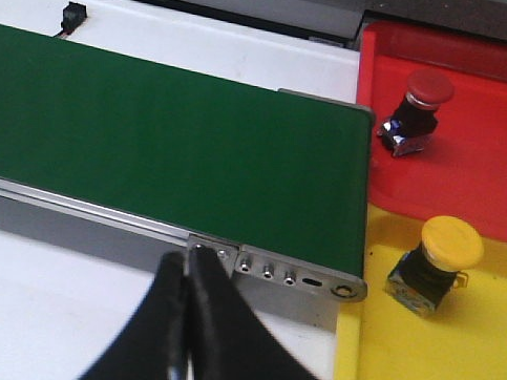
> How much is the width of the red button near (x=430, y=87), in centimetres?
approx. 4 centimetres
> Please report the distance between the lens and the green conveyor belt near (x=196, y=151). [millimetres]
approx. 375 millimetres
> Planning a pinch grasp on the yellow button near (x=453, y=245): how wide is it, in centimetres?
approx. 4 centimetres
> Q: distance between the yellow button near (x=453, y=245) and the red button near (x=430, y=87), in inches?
approx. 6 inches
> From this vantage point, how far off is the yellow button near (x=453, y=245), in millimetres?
approx. 330 millimetres
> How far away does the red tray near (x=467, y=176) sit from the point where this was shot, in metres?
approx. 0.47 metres
